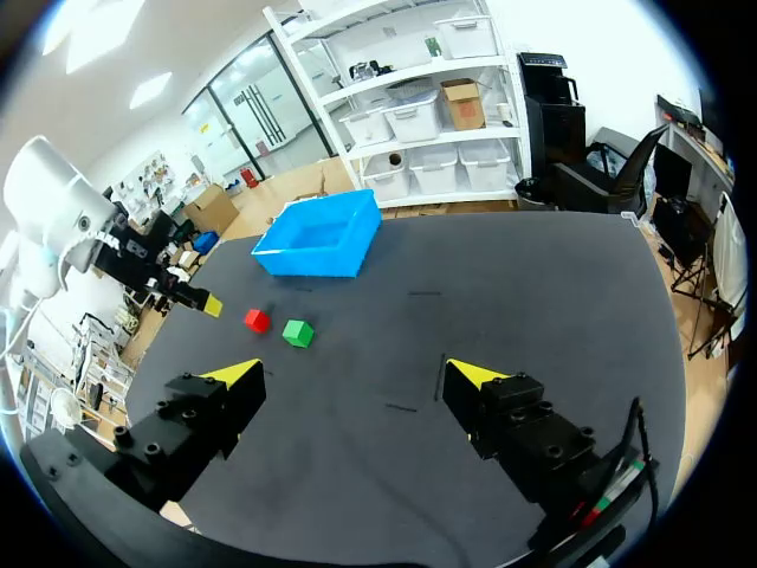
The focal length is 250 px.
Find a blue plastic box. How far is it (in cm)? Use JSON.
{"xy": [319, 237], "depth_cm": 54.5}
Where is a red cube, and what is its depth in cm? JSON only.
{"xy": [256, 320], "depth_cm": 40.2}
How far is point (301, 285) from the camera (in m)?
0.458
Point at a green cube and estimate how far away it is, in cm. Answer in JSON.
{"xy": [298, 331], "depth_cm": 34.3}
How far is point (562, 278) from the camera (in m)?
0.261
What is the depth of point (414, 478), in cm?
18.7
